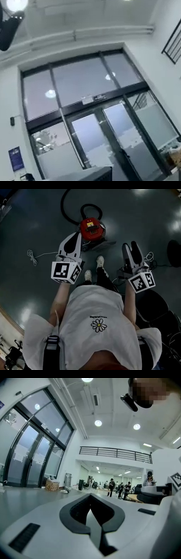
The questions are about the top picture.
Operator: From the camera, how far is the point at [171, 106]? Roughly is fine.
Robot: 291cm.
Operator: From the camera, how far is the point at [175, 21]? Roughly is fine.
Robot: 338cm.
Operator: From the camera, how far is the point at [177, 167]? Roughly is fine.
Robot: 211cm.
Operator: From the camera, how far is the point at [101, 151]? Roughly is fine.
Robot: 267cm.
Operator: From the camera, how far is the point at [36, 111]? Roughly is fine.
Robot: 335cm.
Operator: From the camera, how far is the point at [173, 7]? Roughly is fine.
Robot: 337cm.
